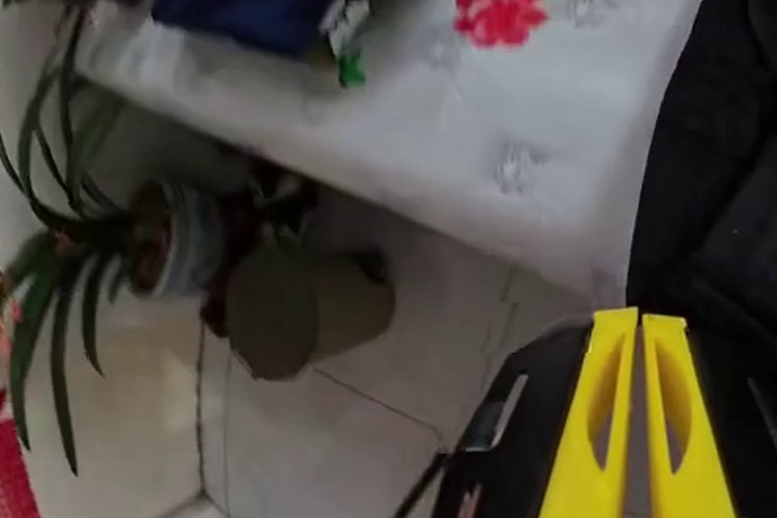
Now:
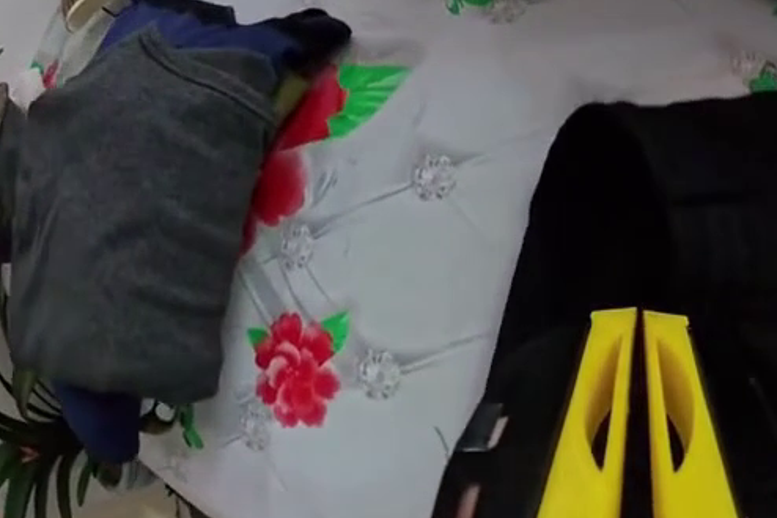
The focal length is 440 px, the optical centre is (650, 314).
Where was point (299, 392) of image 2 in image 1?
[502, 24]
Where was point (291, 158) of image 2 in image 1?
out of view
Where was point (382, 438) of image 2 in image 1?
[581, 57]
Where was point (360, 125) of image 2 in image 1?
out of view
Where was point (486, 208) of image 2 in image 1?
out of view
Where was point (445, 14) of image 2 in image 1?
out of view
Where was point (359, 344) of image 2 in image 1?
out of view
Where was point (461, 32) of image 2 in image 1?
out of view
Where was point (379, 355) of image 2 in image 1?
out of view
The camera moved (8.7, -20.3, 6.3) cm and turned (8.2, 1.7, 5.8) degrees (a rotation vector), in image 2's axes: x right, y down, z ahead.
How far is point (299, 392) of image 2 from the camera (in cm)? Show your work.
Match in image 1: (502, 24)
Lens distortion: too large to triangulate
Depth by eye: about 22.3 cm
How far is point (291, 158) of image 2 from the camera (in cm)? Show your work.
Match in image 1: out of view, so can't triangulate
Depth by eye: about 22.8 cm
